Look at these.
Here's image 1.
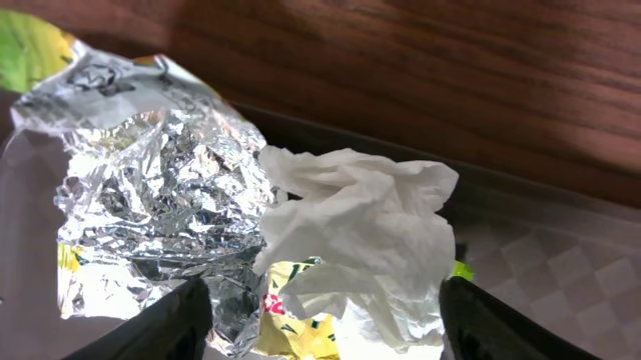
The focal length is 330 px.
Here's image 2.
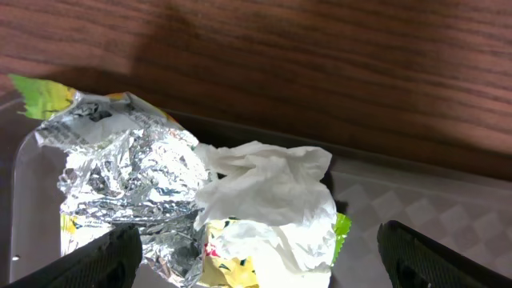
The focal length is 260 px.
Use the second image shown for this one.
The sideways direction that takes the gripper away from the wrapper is right.
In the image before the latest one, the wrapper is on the left.
